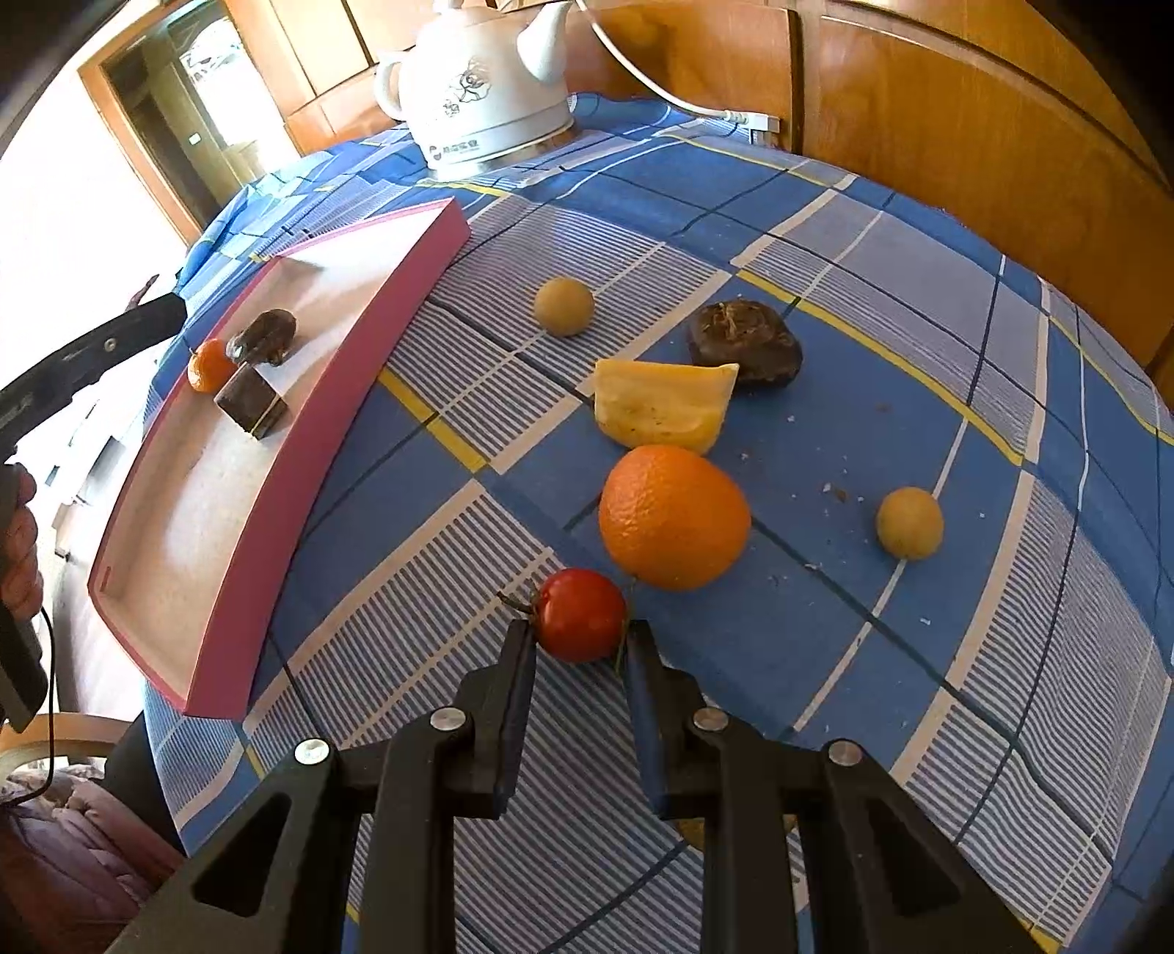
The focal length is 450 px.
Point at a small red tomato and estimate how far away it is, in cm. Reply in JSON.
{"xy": [582, 613], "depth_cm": 11.5}
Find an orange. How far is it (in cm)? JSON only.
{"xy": [673, 516], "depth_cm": 10.9}
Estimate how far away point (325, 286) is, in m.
0.262
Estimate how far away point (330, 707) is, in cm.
13.1
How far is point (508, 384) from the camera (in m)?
0.181
